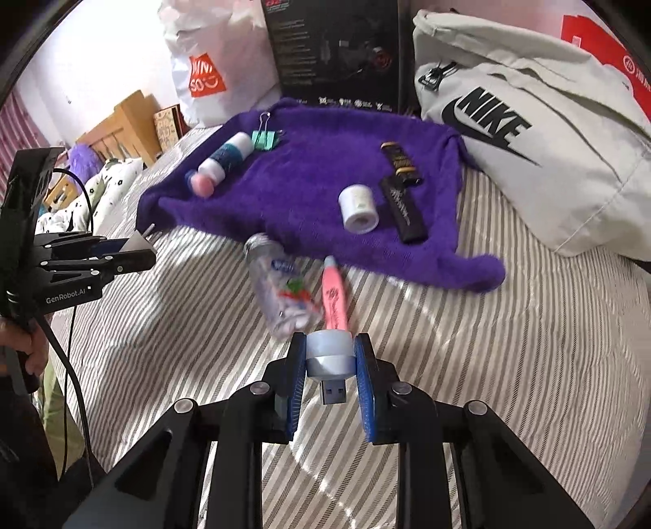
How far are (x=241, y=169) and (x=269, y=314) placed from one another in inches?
8.60

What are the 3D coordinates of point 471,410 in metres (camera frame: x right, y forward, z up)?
(0.044, 0.061, -0.041)

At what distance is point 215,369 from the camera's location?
0.563ft

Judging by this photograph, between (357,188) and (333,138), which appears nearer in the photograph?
(357,188)

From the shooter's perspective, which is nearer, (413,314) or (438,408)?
(438,408)

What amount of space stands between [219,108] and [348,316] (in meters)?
0.43

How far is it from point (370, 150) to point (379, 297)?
0.19 metres

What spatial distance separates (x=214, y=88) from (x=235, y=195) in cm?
24.3

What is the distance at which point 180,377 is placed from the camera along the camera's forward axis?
16.9 centimetres

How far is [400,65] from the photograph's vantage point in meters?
0.25

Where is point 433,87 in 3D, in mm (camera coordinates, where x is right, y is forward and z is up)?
(132, 234, 243)

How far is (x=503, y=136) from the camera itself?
0.574 feet

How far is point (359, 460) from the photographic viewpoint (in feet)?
0.43

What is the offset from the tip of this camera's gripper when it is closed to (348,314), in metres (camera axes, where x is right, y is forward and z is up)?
(0.012, 0.055, 0.008)

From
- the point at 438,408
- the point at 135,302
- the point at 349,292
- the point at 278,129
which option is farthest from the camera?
the point at 278,129

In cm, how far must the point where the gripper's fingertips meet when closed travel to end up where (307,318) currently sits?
4.5

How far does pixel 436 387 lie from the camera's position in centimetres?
14.8

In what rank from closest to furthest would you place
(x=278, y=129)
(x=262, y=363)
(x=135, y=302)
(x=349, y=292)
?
(x=262, y=363) → (x=349, y=292) → (x=135, y=302) → (x=278, y=129)

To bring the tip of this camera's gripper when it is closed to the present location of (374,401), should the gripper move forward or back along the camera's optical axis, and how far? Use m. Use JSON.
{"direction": "back", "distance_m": 0.059}

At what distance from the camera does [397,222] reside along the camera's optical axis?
0.20 metres

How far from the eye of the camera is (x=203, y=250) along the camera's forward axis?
236 millimetres

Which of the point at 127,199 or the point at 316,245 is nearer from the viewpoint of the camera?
the point at 316,245

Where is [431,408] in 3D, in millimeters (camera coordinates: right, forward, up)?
(30, 64, -40)

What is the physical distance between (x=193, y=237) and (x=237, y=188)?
7.7 centimetres

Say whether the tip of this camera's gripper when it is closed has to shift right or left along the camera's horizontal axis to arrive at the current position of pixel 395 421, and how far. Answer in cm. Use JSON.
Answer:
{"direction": "right", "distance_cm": 1.8}

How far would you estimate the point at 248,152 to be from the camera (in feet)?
0.95

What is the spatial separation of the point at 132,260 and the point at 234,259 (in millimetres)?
97
